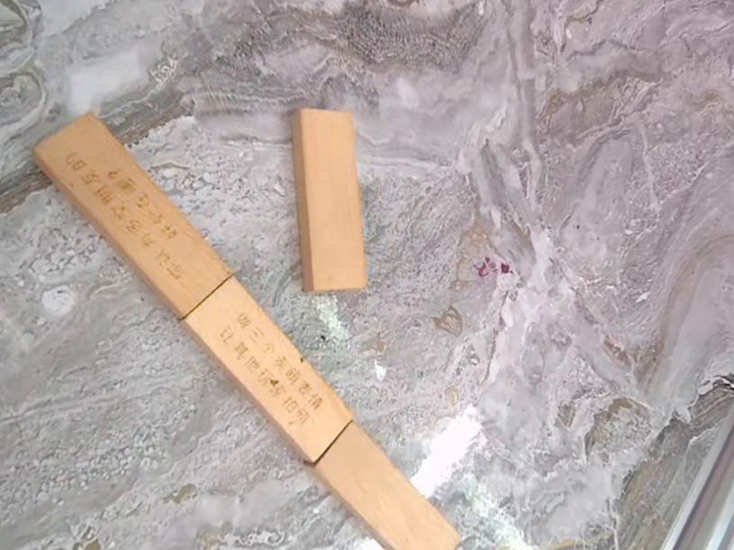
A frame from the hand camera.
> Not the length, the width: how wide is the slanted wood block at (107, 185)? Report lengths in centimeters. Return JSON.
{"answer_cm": 2.5}
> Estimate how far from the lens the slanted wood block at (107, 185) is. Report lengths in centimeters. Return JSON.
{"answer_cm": 22.2}
